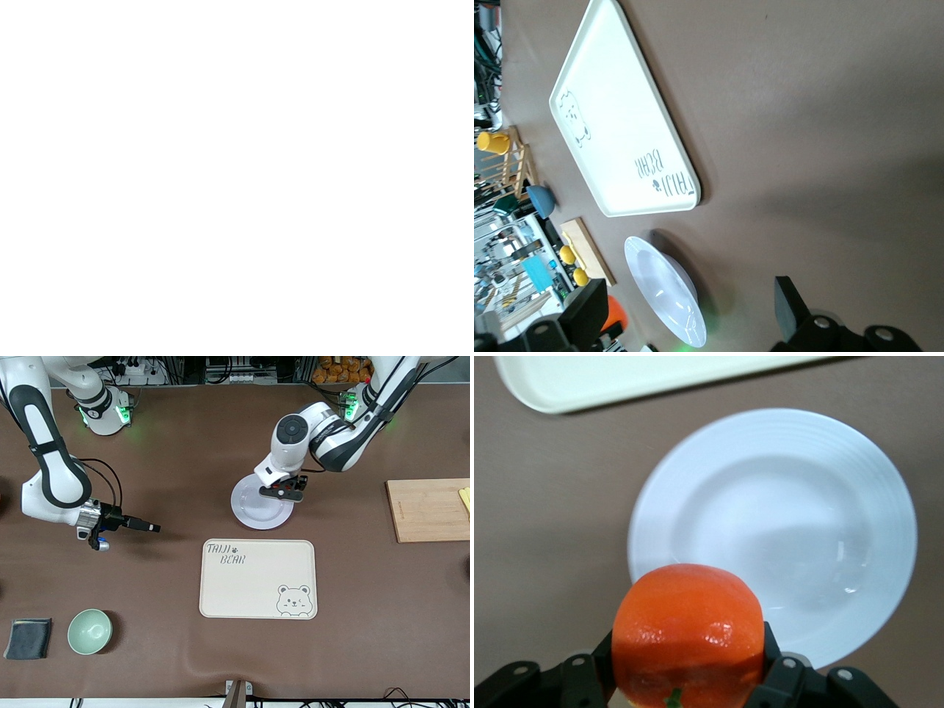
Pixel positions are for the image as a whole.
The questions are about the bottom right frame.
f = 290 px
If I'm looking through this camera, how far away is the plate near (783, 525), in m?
roughly 0.236 metres
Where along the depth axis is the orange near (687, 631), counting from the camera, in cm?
roughly 11.6 centimetres
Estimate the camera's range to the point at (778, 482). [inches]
roughly 8.8 inches
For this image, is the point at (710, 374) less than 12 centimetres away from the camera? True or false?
false
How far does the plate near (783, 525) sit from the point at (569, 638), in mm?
roughly 232 millimetres
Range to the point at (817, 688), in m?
roughly 0.104 metres
